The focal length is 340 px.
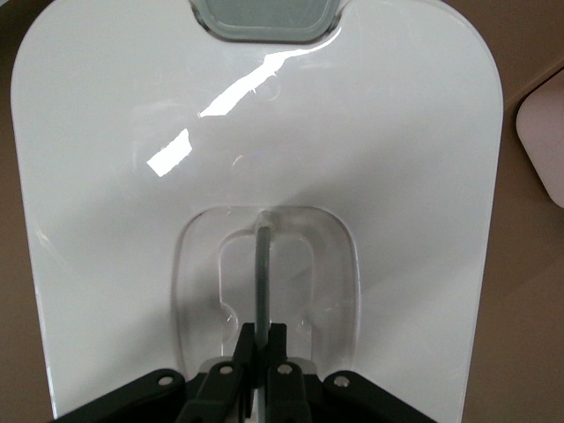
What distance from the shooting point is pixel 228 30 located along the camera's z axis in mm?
152

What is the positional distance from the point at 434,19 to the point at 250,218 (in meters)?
0.128

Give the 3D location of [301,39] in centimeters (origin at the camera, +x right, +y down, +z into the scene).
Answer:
(0.8, -8.0, 15.5)

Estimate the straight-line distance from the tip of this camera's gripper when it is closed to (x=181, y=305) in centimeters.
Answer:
5.1

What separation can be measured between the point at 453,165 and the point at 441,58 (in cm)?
5.2

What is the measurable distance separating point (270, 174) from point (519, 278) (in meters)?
0.535

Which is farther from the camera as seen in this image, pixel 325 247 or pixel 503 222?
pixel 503 222

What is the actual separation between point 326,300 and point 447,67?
5.20 inches

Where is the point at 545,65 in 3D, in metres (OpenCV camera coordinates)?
(0.353, -0.203, 0.460)

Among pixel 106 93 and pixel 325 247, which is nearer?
pixel 106 93

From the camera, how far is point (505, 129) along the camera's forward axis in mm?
476

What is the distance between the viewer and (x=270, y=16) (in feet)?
0.507

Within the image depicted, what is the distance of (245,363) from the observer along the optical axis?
124mm

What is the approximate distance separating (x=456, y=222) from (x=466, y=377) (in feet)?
0.308

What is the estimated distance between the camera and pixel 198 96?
15.8 centimetres

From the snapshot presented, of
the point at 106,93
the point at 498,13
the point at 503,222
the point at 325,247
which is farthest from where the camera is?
the point at 503,222

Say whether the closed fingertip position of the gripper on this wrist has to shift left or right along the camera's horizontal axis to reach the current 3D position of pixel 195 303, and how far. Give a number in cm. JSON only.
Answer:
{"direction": "left", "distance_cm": 3.8}

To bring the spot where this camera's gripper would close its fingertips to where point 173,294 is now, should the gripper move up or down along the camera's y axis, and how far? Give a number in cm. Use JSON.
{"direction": "up", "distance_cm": 2.0}

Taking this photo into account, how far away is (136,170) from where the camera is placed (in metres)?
0.164

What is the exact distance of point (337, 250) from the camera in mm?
183

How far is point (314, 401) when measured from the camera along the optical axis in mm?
105

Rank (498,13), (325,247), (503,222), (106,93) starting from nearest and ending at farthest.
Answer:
(106,93), (325,247), (498,13), (503,222)

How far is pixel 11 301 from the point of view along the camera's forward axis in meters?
0.442

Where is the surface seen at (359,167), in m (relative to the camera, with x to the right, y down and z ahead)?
(0.038, -0.024, 0.171)

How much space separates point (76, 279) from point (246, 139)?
11.0 cm

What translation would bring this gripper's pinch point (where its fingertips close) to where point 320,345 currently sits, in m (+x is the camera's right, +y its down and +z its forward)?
(0.030, 0.012, 0.029)

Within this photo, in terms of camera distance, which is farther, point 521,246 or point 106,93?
point 521,246
